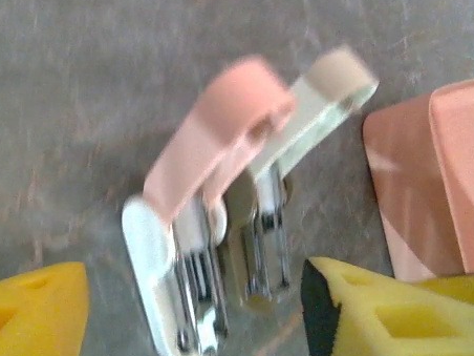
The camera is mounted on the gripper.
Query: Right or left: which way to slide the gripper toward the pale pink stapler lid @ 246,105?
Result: right
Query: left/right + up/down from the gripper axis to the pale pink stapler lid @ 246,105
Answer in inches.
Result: 0.5 inches right / 1.4 inches up
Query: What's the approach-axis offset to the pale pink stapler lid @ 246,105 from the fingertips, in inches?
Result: 0.8 inches
